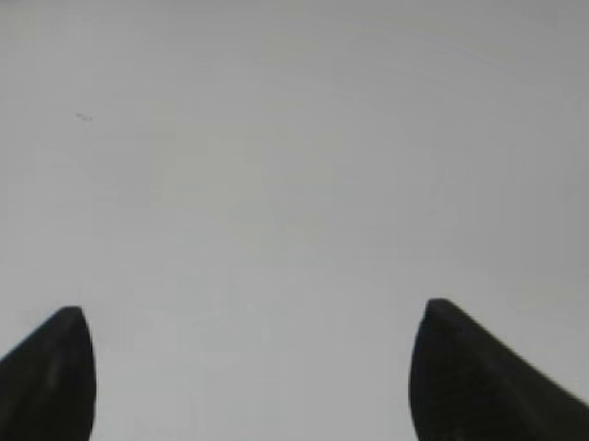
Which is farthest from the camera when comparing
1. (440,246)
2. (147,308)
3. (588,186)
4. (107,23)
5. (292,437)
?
(107,23)

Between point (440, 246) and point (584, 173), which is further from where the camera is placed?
point (584, 173)

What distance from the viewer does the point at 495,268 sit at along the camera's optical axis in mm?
392

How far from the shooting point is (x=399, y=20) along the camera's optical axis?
0.528 m

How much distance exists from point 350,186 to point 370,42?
0.485 feet

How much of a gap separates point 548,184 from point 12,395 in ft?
1.346

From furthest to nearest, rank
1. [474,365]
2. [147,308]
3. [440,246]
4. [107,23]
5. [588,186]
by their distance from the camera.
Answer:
[107,23] > [588,186] > [440,246] > [147,308] > [474,365]

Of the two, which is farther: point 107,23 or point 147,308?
point 107,23

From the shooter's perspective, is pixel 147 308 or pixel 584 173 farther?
pixel 584 173

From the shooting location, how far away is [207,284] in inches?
14.28

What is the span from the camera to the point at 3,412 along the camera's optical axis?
0.080 meters

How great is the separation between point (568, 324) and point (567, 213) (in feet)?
0.270

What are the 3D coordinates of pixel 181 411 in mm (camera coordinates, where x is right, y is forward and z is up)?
(-56, 319, -95)

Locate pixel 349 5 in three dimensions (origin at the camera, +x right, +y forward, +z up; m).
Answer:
(0.044, 0.532, 0.174)

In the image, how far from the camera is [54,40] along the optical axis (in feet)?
1.538

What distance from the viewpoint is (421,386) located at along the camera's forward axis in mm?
117

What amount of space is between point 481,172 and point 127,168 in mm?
231

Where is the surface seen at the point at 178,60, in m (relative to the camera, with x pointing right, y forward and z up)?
(-0.085, 0.472, 0.117)

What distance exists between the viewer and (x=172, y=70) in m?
0.464

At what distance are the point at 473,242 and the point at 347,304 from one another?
0.306 feet

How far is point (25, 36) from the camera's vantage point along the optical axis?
46.8cm

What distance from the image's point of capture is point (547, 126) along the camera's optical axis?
1.547 feet

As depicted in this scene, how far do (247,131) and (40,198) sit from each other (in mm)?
140
